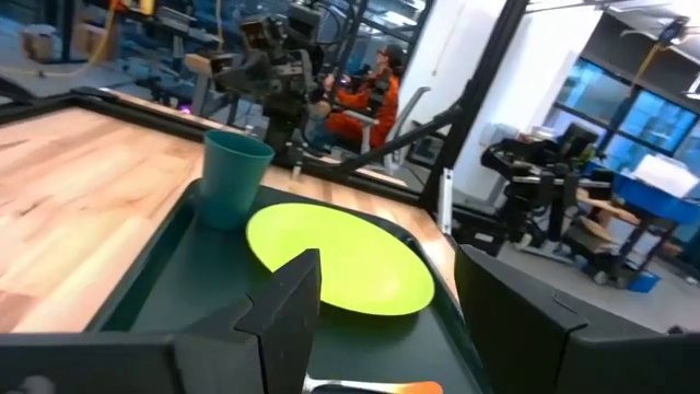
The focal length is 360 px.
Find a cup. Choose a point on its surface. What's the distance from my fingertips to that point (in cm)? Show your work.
Where the fingertips would meet: at (386, 262), depth: about 11.0 cm
Cup: at (236, 154), depth: about 41.3 cm
Ahead = object depth - fingertip depth = 41.3 - 11.0 = 30.3 cm
Right of the fingertips: about -14.6 cm
Down from the fingertips: about -7.2 cm
Total distance = sqrt(ahead^2 + right^2 + down^2) = sqrt(30.3^2 + (-14.6)^2 + (-7.2)^2) = 34.4 cm
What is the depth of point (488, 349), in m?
0.084
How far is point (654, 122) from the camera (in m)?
4.302
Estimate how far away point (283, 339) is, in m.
0.070
